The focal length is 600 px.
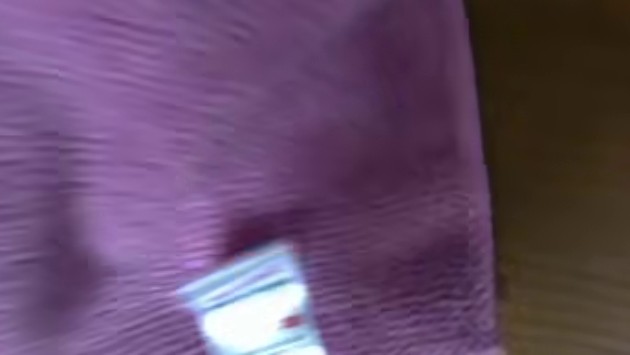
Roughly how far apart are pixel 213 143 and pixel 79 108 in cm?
2.6

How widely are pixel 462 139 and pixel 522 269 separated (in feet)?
0.101

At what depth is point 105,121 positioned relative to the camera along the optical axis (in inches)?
4.43

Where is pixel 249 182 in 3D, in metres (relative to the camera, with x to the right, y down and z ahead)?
(-0.013, 0.001, 0.116)

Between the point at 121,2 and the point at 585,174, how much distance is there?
93 mm

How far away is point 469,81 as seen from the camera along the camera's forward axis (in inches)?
4.44

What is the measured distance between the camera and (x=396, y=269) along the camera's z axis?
119mm

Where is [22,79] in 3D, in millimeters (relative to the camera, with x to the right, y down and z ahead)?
(-54, -18, 110)

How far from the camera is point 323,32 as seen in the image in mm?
110

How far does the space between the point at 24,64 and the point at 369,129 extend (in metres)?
0.065

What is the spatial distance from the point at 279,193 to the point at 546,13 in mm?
59

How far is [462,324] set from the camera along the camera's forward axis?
122 millimetres

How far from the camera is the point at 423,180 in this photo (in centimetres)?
11.6

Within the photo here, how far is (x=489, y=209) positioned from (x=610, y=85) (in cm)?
3.2

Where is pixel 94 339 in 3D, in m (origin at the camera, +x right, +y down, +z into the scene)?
(-0.046, 0.034, 0.120)

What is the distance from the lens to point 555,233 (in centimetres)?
12.1

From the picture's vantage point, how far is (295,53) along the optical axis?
11.2 centimetres

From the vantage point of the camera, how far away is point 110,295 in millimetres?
119
